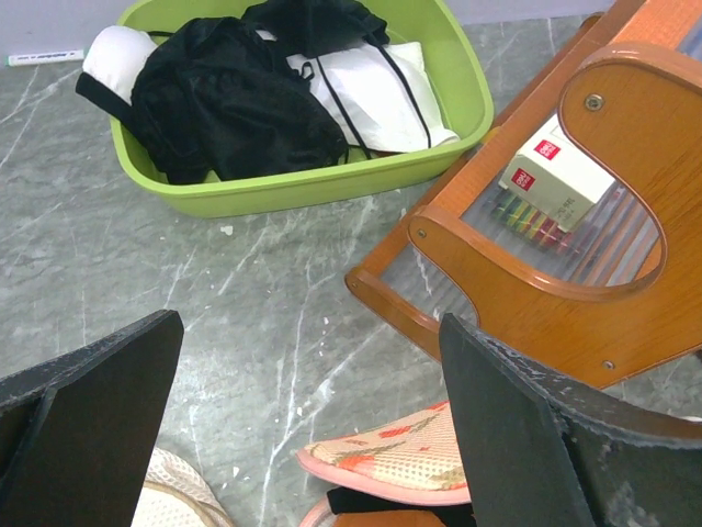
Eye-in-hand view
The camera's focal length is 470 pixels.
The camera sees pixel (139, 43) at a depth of 44.8 cm.
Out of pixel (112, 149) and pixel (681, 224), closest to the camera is pixel (681, 224).
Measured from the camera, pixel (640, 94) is 15.6 cm away.
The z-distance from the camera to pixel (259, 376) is 39.9 cm.
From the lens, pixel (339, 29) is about 46.3 cm away.
